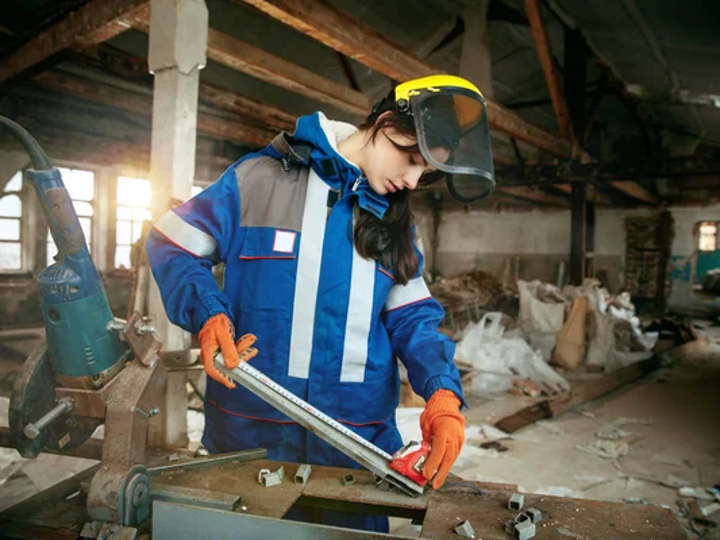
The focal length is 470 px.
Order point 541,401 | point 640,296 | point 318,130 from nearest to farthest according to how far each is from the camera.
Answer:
point 318,130, point 541,401, point 640,296

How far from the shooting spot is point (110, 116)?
260 inches

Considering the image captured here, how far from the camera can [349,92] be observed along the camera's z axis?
14.5ft

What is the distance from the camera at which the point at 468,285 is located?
989 centimetres

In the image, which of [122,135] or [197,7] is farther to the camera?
[122,135]

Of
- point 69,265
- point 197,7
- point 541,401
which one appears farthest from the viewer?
point 541,401

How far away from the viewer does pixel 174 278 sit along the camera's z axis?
1.37 metres

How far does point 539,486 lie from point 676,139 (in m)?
9.50

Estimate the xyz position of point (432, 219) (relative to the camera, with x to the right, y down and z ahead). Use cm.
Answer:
(238, -164, 1524)

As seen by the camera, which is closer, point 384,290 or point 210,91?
point 384,290

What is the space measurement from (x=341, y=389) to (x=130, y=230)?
6634 millimetres

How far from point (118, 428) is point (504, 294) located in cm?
916

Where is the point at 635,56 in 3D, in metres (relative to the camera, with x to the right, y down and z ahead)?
(3.36, -2.61, 5.68)

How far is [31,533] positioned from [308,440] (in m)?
0.72

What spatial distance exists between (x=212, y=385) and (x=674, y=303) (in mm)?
13840

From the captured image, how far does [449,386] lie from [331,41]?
2.33m

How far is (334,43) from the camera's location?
9.59 ft

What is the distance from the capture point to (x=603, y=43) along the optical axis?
19.0 feet

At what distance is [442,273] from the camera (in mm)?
15317

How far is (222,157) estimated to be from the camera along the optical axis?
25.1 ft

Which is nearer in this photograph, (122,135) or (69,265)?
(69,265)

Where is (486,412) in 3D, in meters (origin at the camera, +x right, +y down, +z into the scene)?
(1.24, 1.39, 4.55)

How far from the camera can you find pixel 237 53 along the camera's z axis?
10.1 ft
